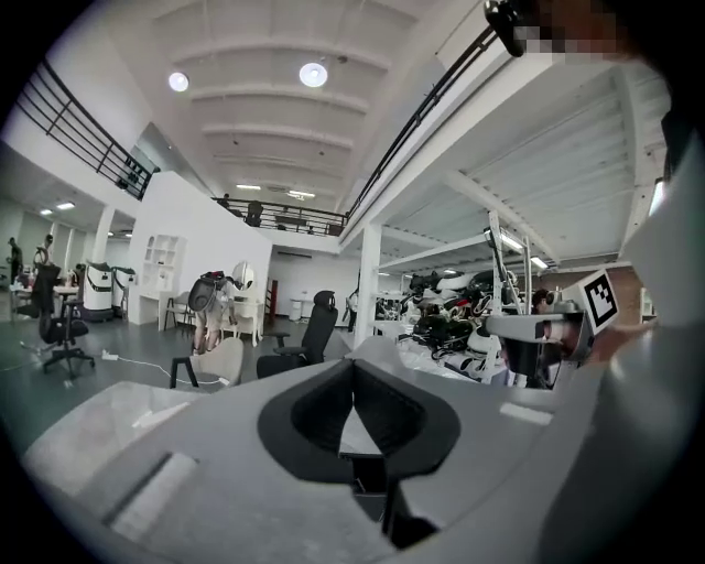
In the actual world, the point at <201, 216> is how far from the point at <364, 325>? About 4.13 meters.
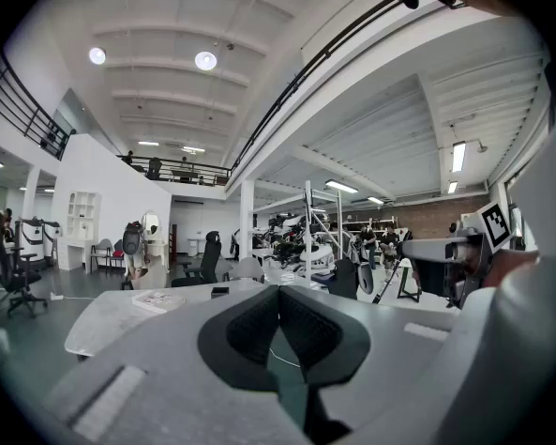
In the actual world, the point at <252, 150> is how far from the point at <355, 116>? About 1.93 meters.
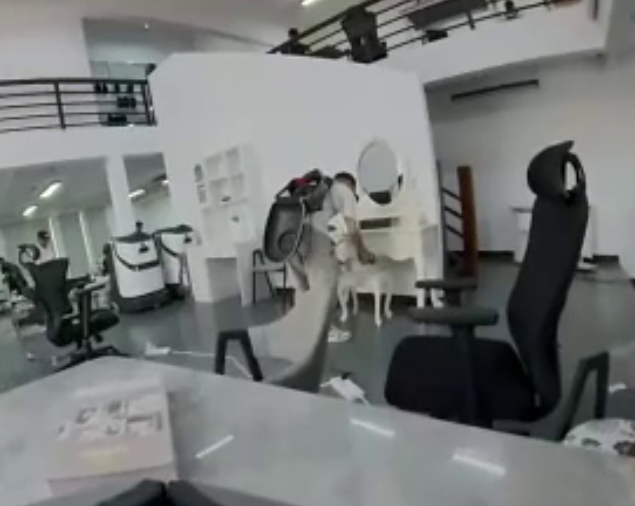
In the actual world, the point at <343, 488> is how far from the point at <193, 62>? About 5.49 meters.
